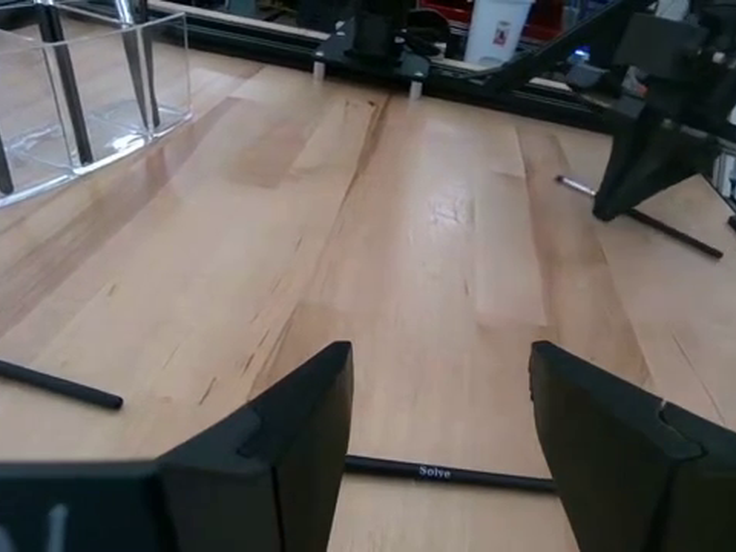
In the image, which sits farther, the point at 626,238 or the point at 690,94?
the point at 626,238

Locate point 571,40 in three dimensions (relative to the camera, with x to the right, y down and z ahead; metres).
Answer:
(0.215, -0.248, 0.511)

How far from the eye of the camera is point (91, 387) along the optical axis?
7.88 inches

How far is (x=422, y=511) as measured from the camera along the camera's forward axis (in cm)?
17.9

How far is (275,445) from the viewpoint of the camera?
6.4cm

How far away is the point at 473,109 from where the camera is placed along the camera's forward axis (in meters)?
0.54

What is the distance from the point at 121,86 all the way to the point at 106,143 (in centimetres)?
4.3

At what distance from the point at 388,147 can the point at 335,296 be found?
0.20 metres

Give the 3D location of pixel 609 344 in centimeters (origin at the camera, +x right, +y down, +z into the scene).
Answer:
(13.3, 3.7, 26.4)

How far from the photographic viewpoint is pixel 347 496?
0.18 m

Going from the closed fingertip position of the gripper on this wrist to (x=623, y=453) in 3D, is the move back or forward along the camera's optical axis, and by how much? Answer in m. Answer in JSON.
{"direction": "back", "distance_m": 0.041}

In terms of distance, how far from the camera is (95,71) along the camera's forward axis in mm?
333

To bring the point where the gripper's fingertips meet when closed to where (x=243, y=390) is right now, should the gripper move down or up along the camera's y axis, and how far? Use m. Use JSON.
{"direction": "down", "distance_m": 0.028}

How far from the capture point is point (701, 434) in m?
0.06

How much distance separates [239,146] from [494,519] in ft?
1.04

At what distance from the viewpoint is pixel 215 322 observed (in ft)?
0.79

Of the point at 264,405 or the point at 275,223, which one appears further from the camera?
the point at 275,223

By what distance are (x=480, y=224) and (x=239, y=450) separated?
305 millimetres

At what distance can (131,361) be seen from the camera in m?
0.22

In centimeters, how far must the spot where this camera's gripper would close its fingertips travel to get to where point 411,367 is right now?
12.7

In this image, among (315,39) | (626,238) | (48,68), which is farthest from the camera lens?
(315,39)

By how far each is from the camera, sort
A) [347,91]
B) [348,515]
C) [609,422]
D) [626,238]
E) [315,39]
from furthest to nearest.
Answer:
[315,39] → [347,91] → [626,238] → [348,515] → [609,422]

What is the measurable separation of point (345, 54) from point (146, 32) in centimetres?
24.3

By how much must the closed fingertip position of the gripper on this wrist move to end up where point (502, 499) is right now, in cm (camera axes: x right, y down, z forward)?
(3.5, 6.5, 7.8)

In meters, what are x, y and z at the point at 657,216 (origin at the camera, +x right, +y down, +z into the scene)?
(0.238, -0.049, 0.395)

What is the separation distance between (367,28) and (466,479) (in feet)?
1.58
